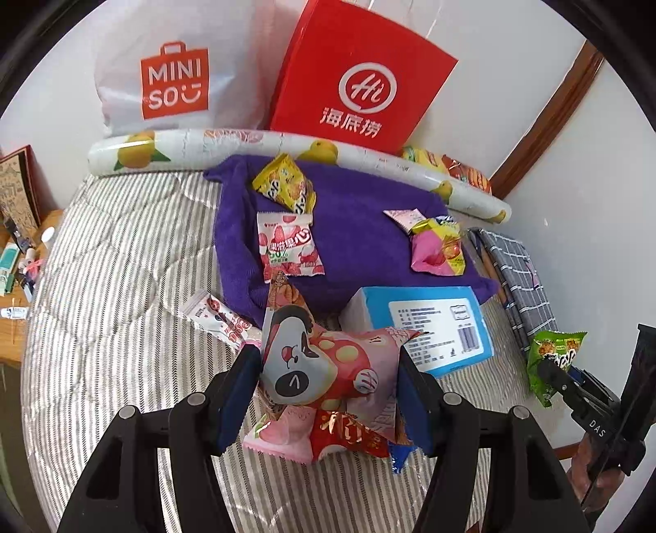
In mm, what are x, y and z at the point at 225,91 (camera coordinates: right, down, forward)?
(-119, -233, 219)

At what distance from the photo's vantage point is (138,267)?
7.97 inches

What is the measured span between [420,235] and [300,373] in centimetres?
27.4

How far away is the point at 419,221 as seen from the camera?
1.135ft

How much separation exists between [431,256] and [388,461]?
0.246m

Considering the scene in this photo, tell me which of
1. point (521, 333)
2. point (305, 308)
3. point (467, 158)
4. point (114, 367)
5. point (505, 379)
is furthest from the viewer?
point (467, 158)

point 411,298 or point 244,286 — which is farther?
point 411,298

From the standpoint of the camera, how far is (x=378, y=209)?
36.4 centimetres

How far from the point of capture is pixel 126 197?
0.757ft

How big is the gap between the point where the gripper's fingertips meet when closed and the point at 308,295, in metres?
0.086

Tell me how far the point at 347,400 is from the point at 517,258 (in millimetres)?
564

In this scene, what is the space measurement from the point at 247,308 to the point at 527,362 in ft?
1.392

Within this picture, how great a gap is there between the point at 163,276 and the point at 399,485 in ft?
0.999

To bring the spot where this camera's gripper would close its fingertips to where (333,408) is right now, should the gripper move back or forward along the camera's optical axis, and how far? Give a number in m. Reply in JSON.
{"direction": "back", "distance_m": 0.035}

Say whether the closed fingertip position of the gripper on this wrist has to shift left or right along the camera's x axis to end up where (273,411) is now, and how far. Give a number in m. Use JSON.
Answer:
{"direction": "left", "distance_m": 0.024}

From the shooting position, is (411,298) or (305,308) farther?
(411,298)

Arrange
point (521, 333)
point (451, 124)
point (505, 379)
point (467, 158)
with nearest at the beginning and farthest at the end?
point (505, 379), point (521, 333), point (451, 124), point (467, 158)

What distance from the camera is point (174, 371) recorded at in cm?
17.2

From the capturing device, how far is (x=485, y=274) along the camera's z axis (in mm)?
408

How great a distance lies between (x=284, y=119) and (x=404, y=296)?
0.292 m

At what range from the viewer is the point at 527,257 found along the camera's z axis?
0.468 m

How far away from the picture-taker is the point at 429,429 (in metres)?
0.061

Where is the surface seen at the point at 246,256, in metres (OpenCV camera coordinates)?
(-0.066, -0.025, 0.209)

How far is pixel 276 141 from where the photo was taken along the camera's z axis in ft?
0.915

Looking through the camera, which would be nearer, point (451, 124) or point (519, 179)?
point (451, 124)

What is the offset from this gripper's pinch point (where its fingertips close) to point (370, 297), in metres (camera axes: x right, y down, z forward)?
(0.038, -0.025, 0.072)

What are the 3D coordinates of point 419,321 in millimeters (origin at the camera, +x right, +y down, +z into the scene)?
(82, 31, 205)
